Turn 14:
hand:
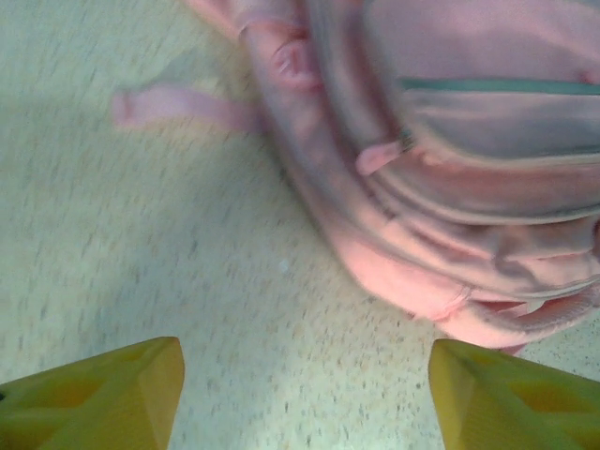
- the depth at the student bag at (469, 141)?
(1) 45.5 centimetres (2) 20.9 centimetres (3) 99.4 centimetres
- 2
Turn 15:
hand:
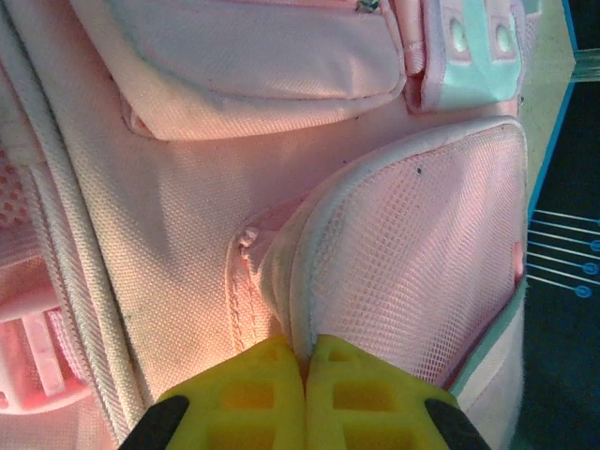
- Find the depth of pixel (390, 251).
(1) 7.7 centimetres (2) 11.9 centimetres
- 2
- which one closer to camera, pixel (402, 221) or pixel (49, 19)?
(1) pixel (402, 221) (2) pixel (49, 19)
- 2
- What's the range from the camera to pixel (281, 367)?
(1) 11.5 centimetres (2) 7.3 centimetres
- 2
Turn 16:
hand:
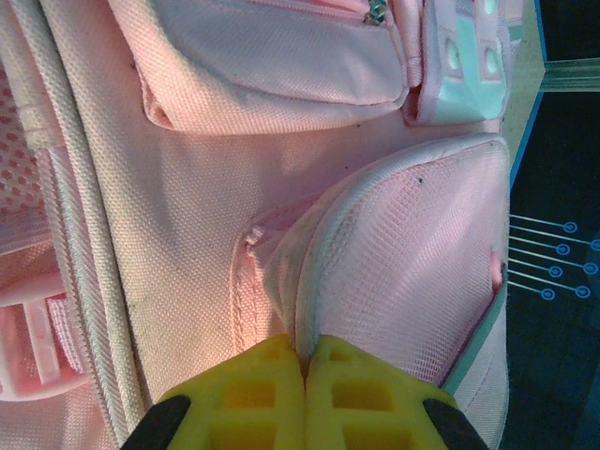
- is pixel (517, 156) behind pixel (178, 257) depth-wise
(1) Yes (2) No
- 1
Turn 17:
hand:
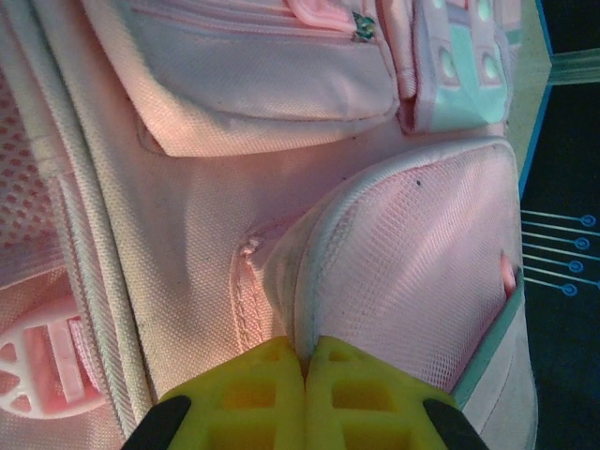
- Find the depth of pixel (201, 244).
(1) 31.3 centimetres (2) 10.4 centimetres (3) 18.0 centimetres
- 2
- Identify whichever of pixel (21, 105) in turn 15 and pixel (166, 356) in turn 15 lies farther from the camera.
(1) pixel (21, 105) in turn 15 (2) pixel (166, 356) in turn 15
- 2
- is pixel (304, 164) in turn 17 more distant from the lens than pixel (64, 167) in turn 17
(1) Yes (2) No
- 1
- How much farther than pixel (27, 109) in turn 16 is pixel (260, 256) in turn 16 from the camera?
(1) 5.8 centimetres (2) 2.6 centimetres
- 2
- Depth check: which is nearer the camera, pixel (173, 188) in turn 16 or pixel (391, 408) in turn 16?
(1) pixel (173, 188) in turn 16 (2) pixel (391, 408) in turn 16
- 2
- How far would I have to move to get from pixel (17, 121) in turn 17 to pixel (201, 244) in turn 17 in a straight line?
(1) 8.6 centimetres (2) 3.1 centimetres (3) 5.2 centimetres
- 3
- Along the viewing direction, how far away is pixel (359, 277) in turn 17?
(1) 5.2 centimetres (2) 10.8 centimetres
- 2
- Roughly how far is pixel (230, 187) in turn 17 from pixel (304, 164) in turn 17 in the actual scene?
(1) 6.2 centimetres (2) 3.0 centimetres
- 2
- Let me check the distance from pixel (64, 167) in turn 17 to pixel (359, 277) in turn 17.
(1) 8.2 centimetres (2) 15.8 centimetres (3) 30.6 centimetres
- 1
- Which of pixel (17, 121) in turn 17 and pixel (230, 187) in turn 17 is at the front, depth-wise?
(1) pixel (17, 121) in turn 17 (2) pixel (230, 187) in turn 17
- 1
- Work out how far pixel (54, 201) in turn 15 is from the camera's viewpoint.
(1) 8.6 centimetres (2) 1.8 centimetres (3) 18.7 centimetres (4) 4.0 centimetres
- 1
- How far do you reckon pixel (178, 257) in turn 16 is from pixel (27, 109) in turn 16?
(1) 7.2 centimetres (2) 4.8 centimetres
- 2
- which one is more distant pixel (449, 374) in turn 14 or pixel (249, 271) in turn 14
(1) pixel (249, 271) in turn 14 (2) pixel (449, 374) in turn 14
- 1
